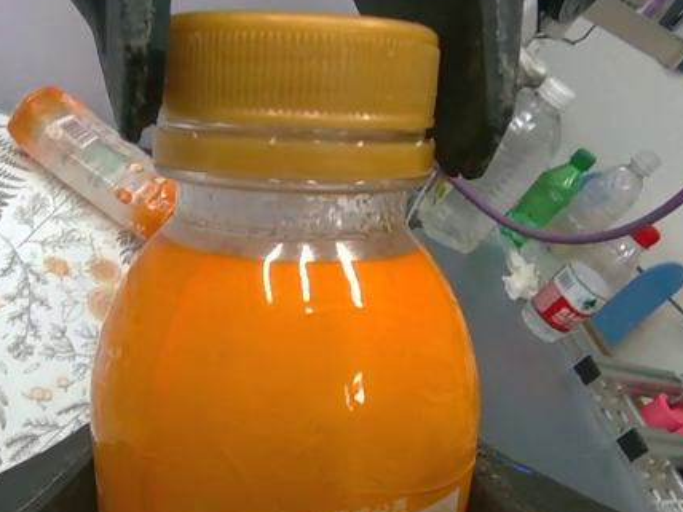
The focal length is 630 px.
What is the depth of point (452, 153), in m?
0.086
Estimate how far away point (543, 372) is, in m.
0.736
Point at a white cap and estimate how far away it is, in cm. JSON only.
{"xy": [554, 91], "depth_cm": 72.2}
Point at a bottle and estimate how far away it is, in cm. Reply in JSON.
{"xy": [284, 436], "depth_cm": 7.7}
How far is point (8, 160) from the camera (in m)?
0.566
